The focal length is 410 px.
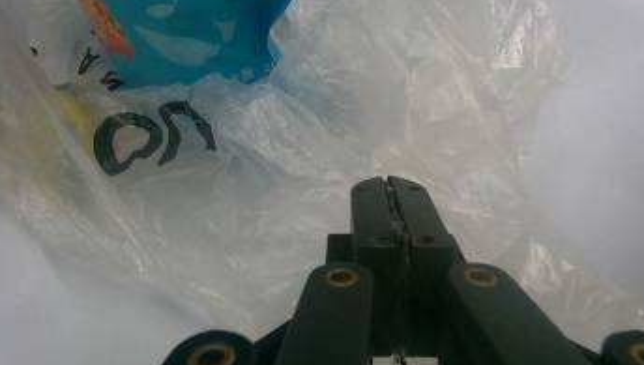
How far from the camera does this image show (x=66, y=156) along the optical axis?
0.551 ft

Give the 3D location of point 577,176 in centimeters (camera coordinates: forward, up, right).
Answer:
(15.4, 0.2, 10.2)

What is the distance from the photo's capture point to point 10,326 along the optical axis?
0.146 m

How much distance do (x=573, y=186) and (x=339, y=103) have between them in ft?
0.331

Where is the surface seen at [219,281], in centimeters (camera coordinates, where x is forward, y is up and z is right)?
(14.6, -3.5, -3.6)

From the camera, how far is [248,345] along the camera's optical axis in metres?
0.057

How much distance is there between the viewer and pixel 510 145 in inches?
6.48

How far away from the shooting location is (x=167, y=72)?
15.6 cm

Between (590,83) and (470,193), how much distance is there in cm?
8.8

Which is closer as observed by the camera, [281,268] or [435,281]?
[435,281]

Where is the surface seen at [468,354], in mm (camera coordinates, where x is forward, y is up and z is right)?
(59, -26, 22)

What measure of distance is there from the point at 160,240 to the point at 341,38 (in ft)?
0.398

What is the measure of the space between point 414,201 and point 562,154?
0.103m

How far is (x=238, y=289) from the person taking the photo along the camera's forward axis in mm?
144

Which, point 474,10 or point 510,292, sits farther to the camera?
point 474,10

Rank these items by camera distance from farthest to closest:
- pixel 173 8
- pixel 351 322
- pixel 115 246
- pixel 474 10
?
pixel 474 10
pixel 115 246
pixel 173 8
pixel 351 322

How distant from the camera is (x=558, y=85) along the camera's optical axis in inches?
7.11

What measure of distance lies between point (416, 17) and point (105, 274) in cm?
18.0

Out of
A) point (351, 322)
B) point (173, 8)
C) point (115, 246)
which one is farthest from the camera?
point (115, 246)

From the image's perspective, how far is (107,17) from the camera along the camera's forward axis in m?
0.153

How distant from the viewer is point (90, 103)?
0.171 m

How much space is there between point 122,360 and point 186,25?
110 millimetres

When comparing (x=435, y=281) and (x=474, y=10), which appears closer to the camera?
(x=435, y=281)
